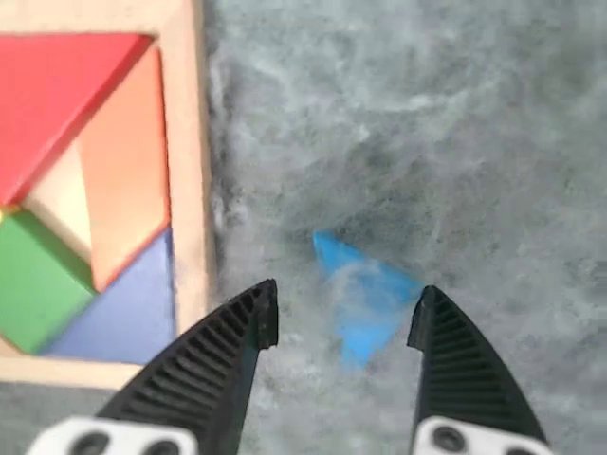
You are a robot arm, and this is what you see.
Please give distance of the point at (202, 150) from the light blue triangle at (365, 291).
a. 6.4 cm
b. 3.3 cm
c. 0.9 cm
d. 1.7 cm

a

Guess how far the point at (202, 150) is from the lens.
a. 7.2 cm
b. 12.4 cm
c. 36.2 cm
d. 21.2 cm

b

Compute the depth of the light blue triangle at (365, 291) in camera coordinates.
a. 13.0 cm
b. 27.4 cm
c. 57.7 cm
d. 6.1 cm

a

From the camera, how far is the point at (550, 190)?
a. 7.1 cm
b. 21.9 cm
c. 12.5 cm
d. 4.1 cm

c

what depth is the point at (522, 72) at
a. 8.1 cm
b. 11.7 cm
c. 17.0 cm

b

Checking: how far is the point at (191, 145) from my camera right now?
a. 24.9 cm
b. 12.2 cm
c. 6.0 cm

b

